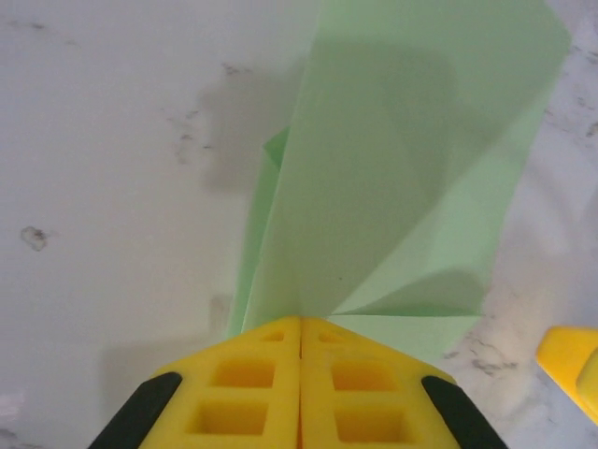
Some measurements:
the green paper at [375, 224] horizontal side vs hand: right
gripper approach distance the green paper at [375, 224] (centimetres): 3
